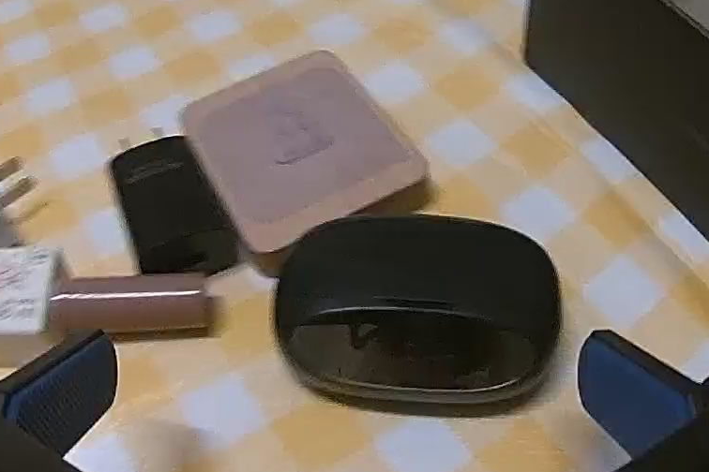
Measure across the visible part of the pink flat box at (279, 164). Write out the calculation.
Physical size ~ 6.5 cm
Opposite edges: (215, 194), (389, 114)
Size in pixels = sqrt((389 - 215)**2 + (194 - 114)**2) = 192 px
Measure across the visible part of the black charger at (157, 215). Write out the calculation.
Physical size ~ 3.1 cm
Opposite edges: (124, 227), (217, 195)
Size in pixels = sqrt((217 - 124)**2 + (227 - 195)**2) = 98 px
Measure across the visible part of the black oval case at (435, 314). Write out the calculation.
Physical size ~ 7.7 cm
Opposite edges: (273, 308), (560, 320)
Size in pixels = sqrt((560 - 273)**2 + (320 - 308)**2) = 287 px
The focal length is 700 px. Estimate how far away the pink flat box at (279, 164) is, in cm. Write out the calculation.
Depth = focal length * physical size / size in pixels = 700 * 6.5 / 192 = 23.7 cm
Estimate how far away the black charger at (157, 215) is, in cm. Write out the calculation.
Depth = focal length * physical size / size in pixels = 700 * 3.1 / 98 = 22.1 cm
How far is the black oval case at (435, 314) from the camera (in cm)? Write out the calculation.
Depth = focal length * physical size / size in pixels = 700 * 7.7 / 287 = 18.8 cm
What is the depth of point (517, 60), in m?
0.272
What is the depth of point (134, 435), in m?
0.180
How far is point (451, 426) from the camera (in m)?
0.181
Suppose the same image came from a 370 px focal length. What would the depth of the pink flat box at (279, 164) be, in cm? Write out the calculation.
Depth = focal length * physical size / size in pixels = 370 * 6.5 / 192 = 12.5 cm
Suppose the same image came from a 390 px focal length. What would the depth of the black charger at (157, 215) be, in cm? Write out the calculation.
Depth = focal length * physical size / size in pixels = 390 * 3.1 / 98 = 12.3 cm
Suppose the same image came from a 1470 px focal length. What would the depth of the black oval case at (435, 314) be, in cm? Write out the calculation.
Depth = focal length * physical size / size in pixels = 1470 * 7.7 / 287 = 39.4 cm
